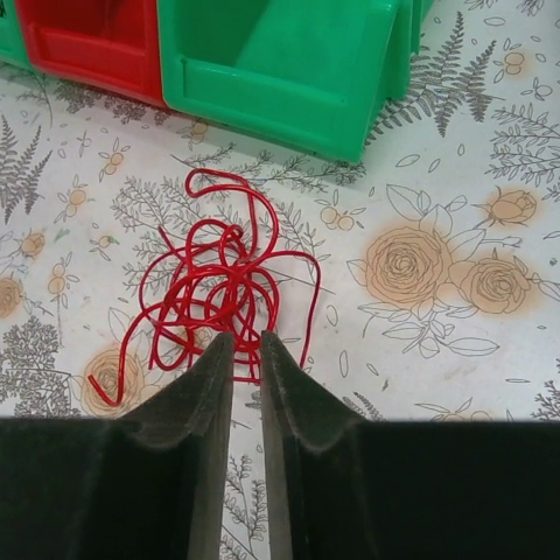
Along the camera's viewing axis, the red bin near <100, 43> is 270 mm out.
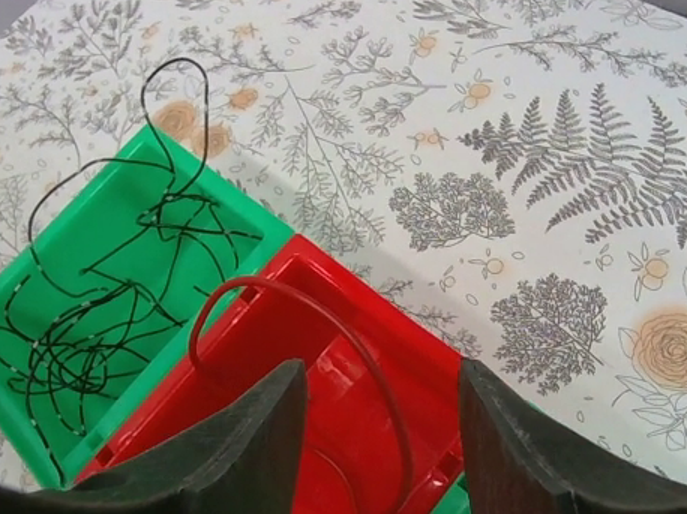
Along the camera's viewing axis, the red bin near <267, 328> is 267 mm out.
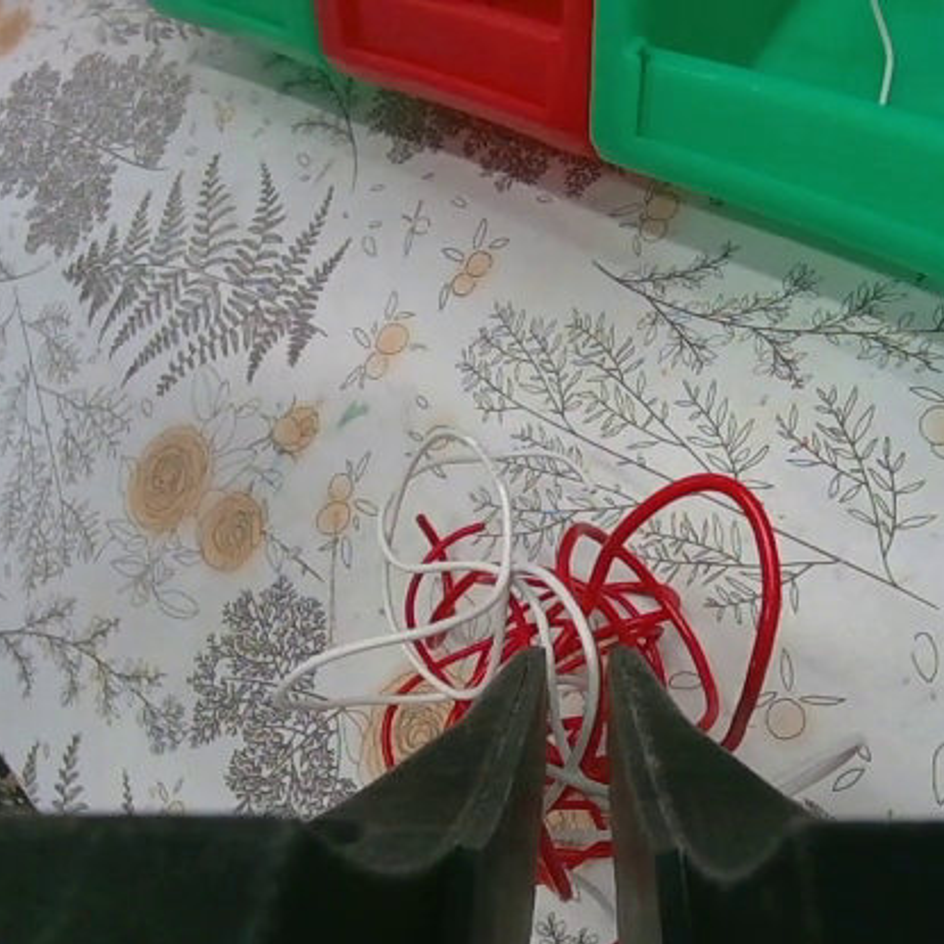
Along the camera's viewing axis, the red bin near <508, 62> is 241 mm out.
